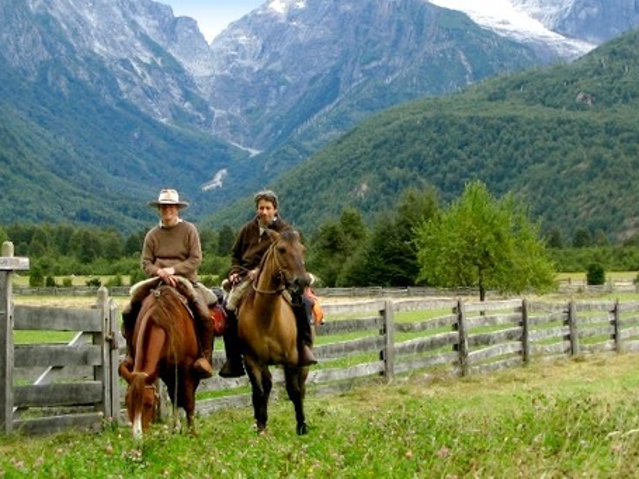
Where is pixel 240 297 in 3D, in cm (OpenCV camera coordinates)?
(-91, 67, 1139)

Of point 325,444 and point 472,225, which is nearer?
point 325,444

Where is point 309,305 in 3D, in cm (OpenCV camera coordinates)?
(-11, 78, 1156)

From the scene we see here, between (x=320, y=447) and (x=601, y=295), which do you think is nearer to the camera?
(x=320, y=447)

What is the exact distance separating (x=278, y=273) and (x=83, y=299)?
7183 cm

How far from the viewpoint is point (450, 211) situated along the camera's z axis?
60.2m

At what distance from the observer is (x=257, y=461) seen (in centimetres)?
765

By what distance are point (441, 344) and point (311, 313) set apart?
6.77 meters

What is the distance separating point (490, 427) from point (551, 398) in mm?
2459

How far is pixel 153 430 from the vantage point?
9.85m

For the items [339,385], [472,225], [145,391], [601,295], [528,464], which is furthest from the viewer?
[601,295]

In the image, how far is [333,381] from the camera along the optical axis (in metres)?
15.5

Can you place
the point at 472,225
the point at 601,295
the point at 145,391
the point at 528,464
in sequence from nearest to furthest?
the point at 528,464
the point at 145,391
the point at 472,225
the point at 601,295

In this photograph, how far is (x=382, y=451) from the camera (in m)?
7.82

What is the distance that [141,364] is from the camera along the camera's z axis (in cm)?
1023

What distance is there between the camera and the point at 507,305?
1977 cm

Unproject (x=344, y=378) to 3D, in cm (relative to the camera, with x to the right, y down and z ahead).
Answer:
(40, 222, 1560)

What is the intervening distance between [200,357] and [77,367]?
2.49m

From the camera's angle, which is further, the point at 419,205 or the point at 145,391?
the point at 419,205

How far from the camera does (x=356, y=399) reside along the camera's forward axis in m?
15.0

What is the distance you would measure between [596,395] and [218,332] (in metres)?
4.90

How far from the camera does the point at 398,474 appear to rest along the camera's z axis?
7112 millimetres

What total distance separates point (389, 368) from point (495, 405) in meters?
3.80
